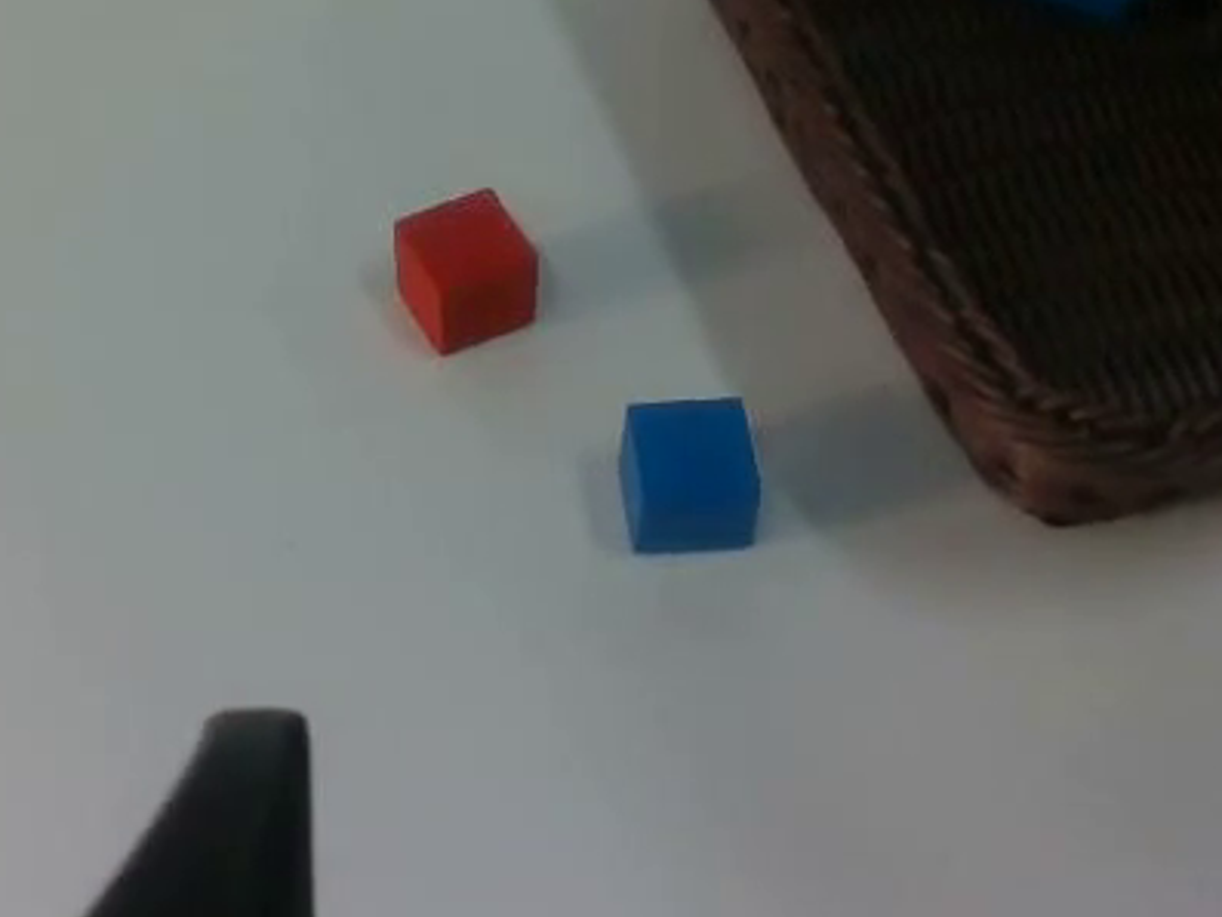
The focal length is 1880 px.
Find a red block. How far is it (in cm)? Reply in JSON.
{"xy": [463, 253], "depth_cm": 49.8}
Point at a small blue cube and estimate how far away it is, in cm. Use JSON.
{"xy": [691, 472], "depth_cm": 45.2}
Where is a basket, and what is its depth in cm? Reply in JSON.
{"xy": [1078, 210], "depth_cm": 52.6}
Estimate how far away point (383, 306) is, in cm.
52.5
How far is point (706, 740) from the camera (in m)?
0.437
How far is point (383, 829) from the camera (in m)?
0.423
